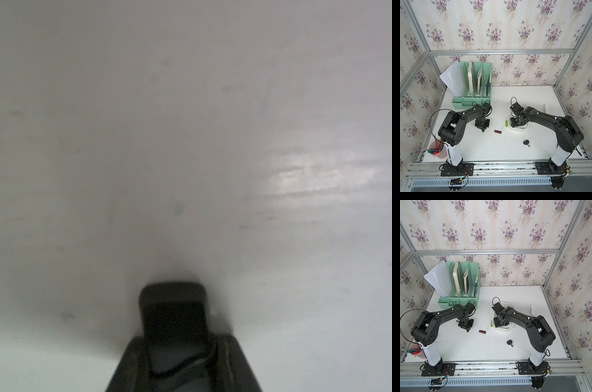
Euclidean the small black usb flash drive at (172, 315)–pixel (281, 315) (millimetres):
29
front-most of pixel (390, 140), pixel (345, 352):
pixel (390, 140)
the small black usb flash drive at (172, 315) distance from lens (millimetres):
78
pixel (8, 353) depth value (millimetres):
90
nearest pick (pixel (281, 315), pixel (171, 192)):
pixel (171, 192)
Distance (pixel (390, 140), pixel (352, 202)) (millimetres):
14
